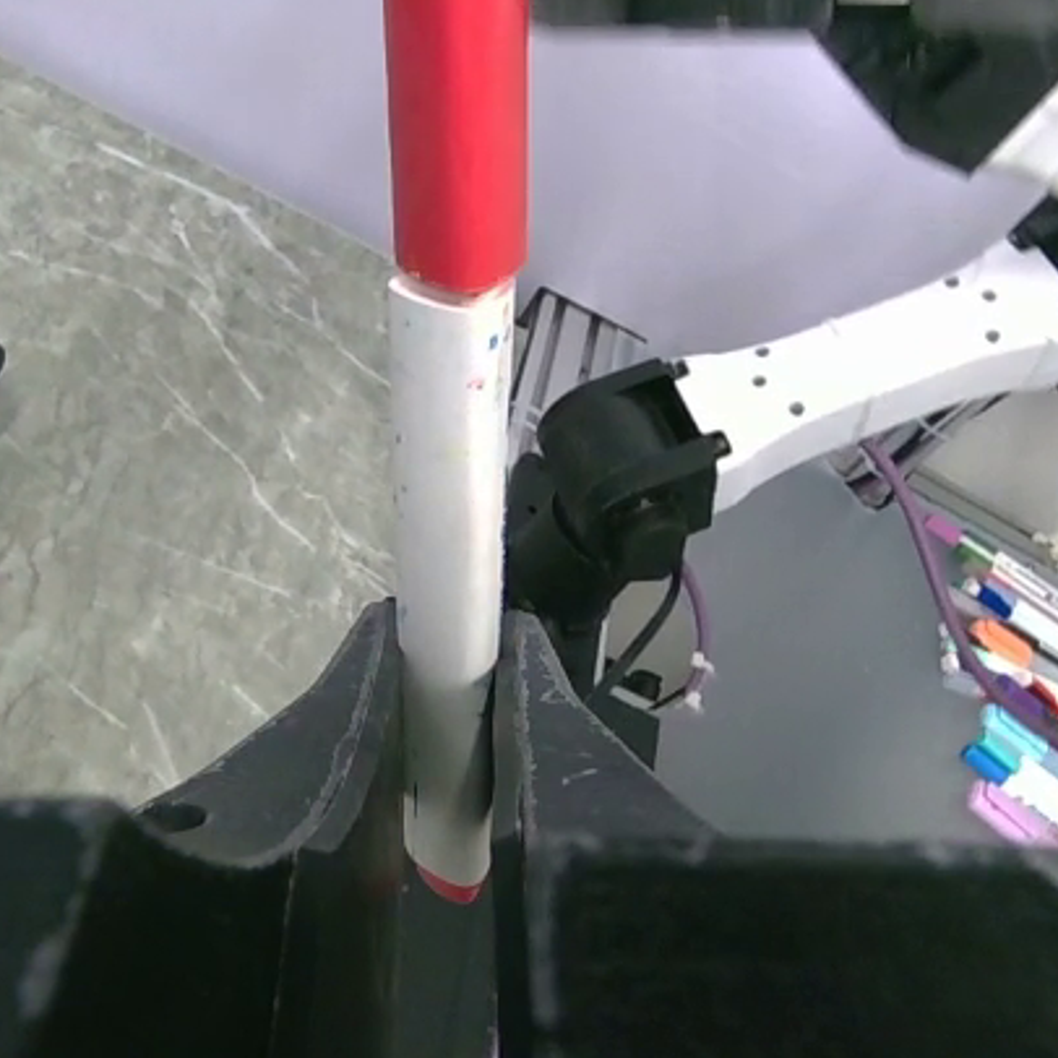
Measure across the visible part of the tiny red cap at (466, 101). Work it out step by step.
Real size ~ 1.2 cm
Endpoints: (389, 101), (527, 101)
Size in pixels = 527 - 389 = 138 px
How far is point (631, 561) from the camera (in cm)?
48.0
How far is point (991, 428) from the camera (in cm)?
89.1
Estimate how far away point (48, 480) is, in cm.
48.1
